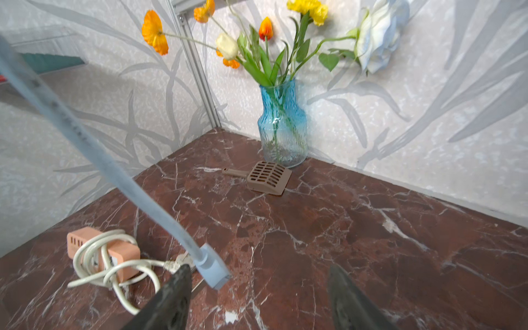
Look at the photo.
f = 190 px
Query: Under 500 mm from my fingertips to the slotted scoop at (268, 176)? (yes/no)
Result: yes
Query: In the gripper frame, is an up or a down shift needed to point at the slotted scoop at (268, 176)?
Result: down
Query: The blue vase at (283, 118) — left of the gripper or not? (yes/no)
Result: no
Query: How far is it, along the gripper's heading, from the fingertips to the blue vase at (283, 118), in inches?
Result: 14.9 in
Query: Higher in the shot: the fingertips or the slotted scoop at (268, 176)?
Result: the slotted scoop at (268, 176)
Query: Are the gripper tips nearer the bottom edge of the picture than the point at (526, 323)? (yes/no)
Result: no
